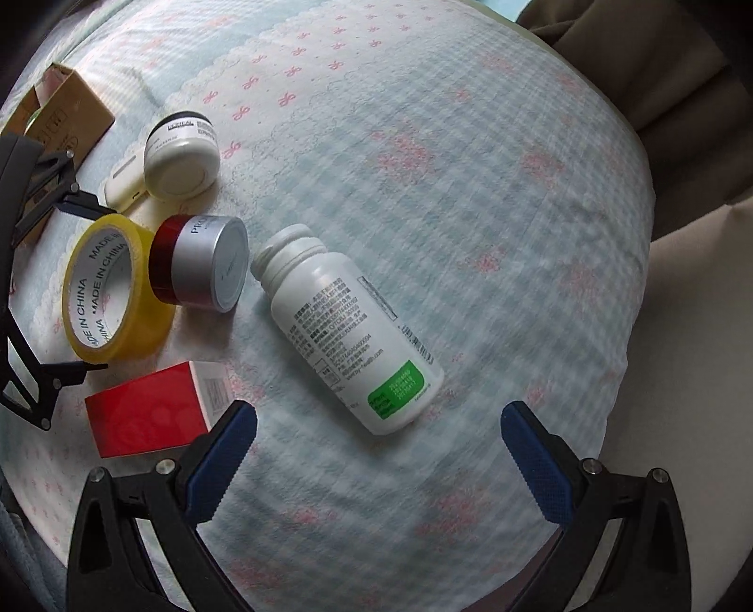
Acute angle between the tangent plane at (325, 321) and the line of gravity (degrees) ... 79
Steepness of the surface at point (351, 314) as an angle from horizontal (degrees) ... 12
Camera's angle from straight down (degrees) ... 10
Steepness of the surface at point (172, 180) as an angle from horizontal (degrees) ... 88
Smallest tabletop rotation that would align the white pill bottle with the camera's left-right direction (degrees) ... 49
